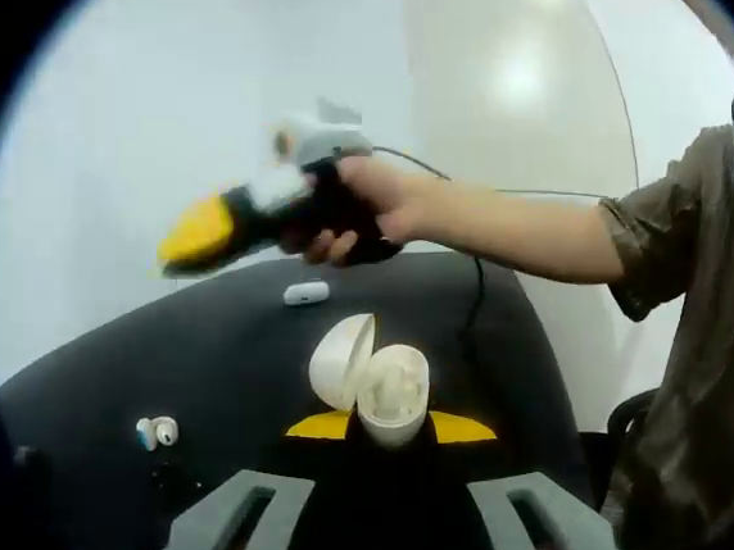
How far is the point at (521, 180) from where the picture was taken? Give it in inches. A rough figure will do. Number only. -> 22
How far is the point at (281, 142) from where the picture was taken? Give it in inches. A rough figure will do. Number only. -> 8
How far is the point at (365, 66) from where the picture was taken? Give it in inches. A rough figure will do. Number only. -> 23
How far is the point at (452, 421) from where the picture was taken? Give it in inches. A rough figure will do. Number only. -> 4
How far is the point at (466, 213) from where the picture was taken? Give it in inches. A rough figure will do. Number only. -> 8
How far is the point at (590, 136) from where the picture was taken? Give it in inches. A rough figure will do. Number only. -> 18
